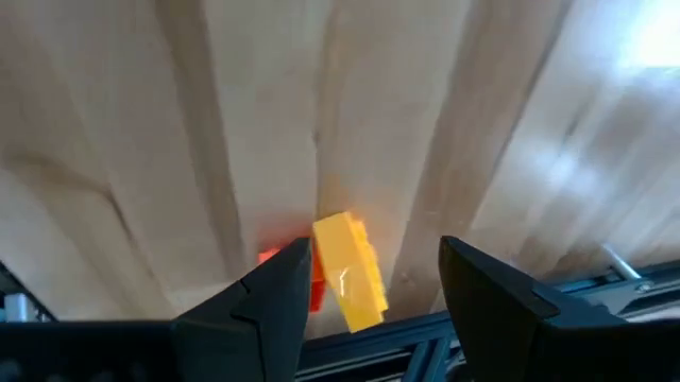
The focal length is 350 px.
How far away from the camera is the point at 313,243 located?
0.18m

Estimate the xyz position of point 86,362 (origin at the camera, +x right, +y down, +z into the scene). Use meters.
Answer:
(-0.027, 0.018, 0.036)

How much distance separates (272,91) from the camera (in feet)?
0.39

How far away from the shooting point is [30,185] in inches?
4.69

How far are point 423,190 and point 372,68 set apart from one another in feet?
0.24

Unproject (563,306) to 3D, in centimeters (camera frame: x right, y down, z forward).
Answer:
(4.0, 2.1, 6.3)

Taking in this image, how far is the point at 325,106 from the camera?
0.13 metres

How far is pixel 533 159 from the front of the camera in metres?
0.18

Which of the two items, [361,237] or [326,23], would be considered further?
[361,237]

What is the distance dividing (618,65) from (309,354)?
0.25 meters

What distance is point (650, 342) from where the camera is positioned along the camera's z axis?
0.04m

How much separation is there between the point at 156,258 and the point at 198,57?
9.9cm

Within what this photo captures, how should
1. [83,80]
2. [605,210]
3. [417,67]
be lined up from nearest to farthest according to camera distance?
1. [83,80]
2. [417,67]
3. [605,210]

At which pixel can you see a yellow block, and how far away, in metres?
(351, 270), 0.159 metres

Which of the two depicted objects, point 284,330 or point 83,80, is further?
point 83,80

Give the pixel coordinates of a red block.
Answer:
[317,291]

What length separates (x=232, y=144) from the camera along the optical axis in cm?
13.0

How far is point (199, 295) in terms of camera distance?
0.612ft
